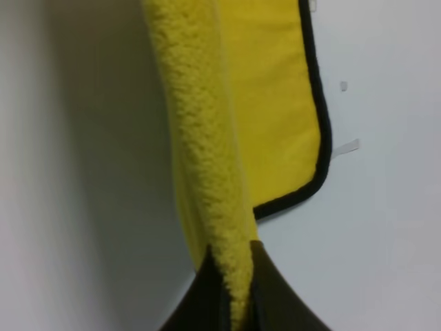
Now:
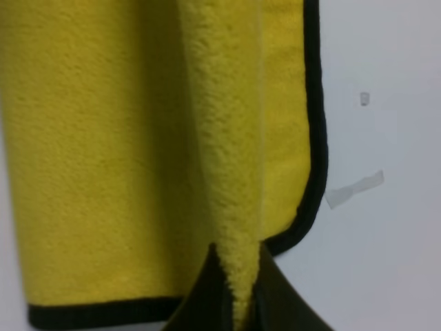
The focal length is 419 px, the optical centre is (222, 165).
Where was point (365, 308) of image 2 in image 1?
[347, 233]
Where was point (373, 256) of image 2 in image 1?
[352, 194]
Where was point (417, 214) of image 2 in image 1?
[385, 165]
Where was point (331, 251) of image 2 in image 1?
[320, 188]
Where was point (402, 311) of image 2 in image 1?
[375, 238]
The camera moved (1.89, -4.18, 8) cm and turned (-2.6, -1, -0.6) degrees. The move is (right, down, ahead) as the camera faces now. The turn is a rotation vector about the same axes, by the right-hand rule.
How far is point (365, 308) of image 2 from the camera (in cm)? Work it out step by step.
Match in image 1: (347, 233)
Lens distortion: small
Without the rotation = (347, 233) rotated by (2.6, 1, 0.6) degrees = (354, 215)
Shift in y = 215 - 308 = -93 px
Pixels from centre = 215 - 165 = 50 px
Depth = (focal length * move down - pixels from centre * move ahead) / shift = (419 * (-4.18) - 50 * 8) / (-93) = (-1751.42 - 400) / (-93) = -2151.42 / (-93) = 23.1 cm
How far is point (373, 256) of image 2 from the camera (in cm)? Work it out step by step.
Match in image 1: (352, 194)
Lens distortion: small
Without the rotation = (352, 194) rotated by (2.6, 1, 0.6) degrees = (360, 176)
Shift in y = 176 - 256 = -80 px
Pixels from centre = 176 - 165 = 11 px
Depth = (focal length * move down - pixels from centre * move ahead) / shift = (419 * (-4.18) - 11 * 8) / (-80) = (-1751.42 - 88) / (-80) = -1839.42 / (-80) = 23.0 cm
